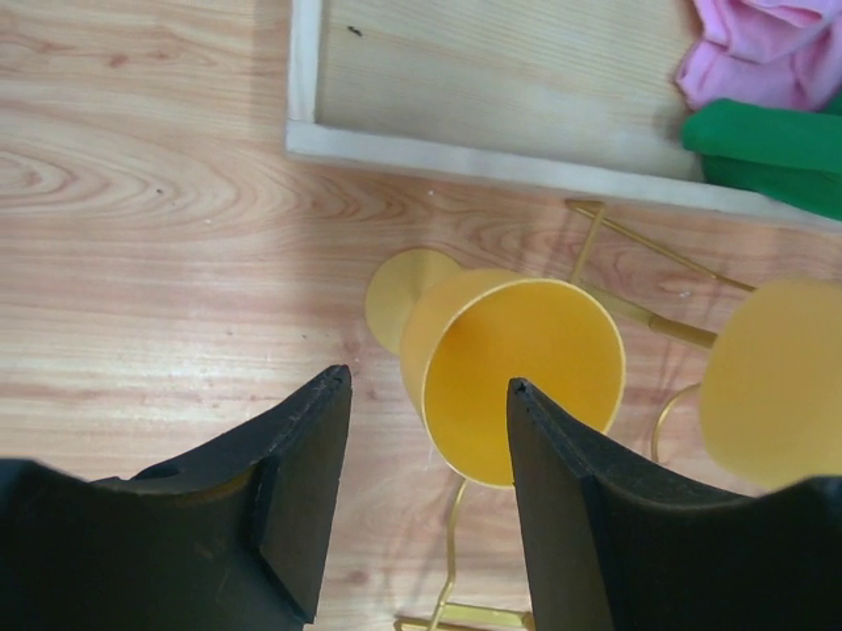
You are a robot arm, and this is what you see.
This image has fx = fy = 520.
From the end effector fingertips to the pink garment at pixel column 770, row 53 it is 0.364 metres.
Right now, the green garment at pixel column 782, row 154 is 0.293 metres from the gripper tips.
